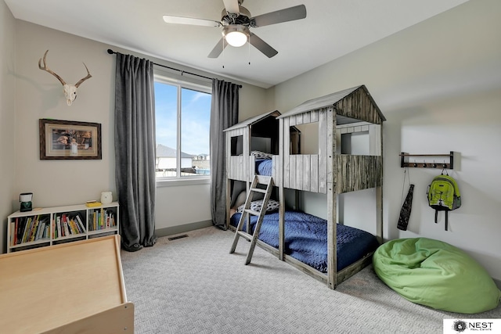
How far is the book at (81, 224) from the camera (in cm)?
246.7
